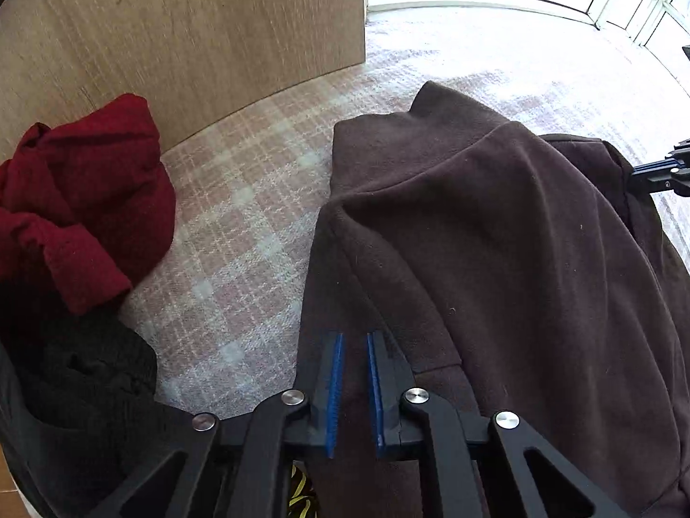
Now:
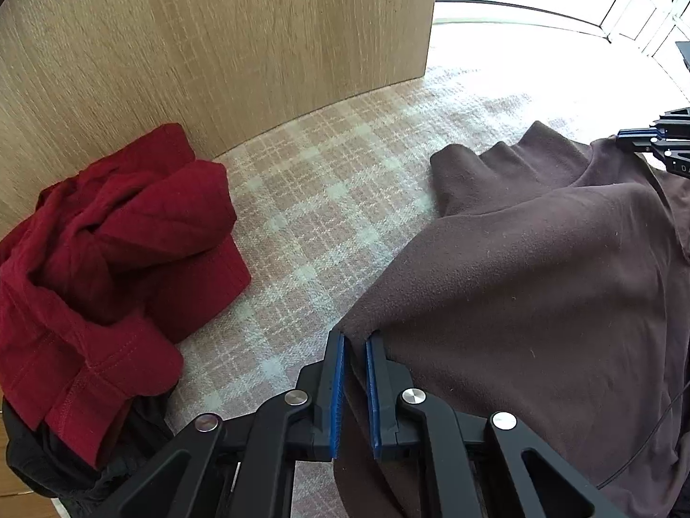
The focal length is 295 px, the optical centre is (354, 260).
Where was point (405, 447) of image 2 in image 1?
on the gripper
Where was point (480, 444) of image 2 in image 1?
on the gripper
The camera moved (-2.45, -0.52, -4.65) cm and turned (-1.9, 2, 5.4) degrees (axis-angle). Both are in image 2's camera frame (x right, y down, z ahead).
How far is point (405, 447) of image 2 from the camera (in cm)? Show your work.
Same point in image 1: it moves with the camera, so can't triangulate
Depth ≈ 6.6 cm
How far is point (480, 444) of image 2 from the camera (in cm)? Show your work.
Same point in image 1: it moves with the camera, so can't triangulate
Depth ≈ 6.3 cm
